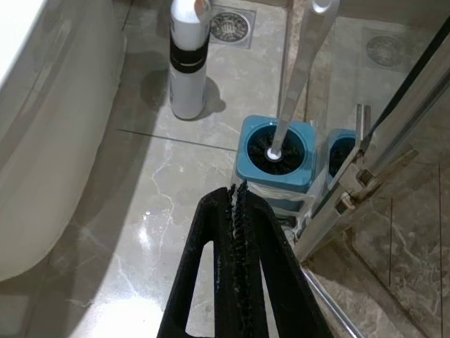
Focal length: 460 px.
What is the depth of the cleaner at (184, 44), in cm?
69.6
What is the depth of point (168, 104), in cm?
84.0
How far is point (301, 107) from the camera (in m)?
0.78
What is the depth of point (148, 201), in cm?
76.4
